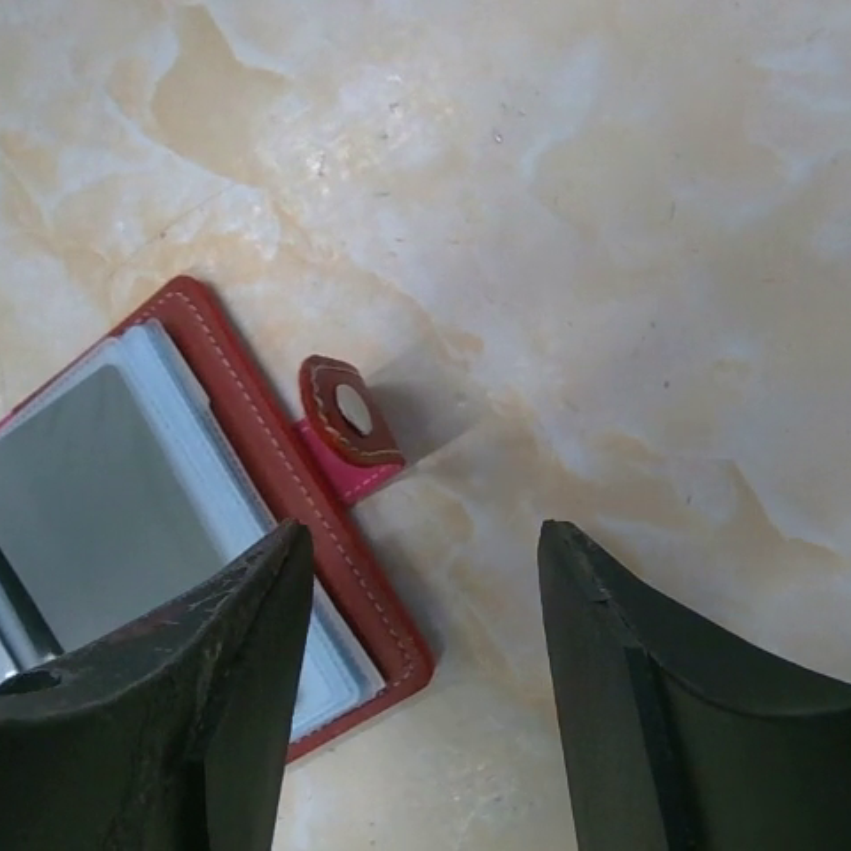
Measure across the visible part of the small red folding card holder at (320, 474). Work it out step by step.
Actual size: about 9.8 cm
Edges: (213, 293), (388, 706)
Apparent size = sqrt((388 - 213)^2 + (706 - 293)^2) = 449 px
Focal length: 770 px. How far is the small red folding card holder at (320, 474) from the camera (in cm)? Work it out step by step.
Distance from the camera = focal length * actual size / apparent size = 770 * 9.8 / 449 = 16.8 cm
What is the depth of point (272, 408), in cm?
16.6
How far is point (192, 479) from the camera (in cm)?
16.0
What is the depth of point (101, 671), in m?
0.078
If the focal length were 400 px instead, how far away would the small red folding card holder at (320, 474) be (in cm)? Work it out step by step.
Distance from the camera = focal length * actual size / apparent size = 400 * 9.8 / 449 = 8.7 cm
